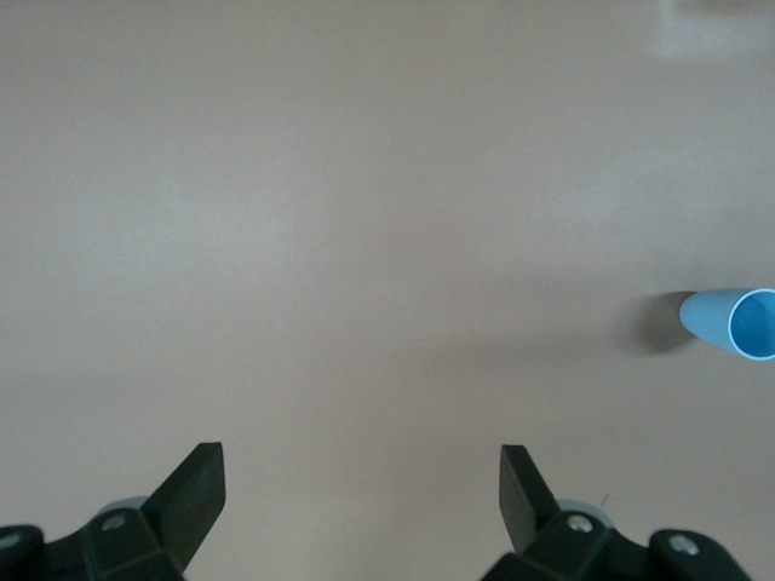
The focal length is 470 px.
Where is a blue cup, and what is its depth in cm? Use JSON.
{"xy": [722, 323], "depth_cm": 51.5}
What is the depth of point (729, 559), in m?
0.093
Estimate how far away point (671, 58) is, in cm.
57.8
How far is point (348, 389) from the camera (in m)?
0.599
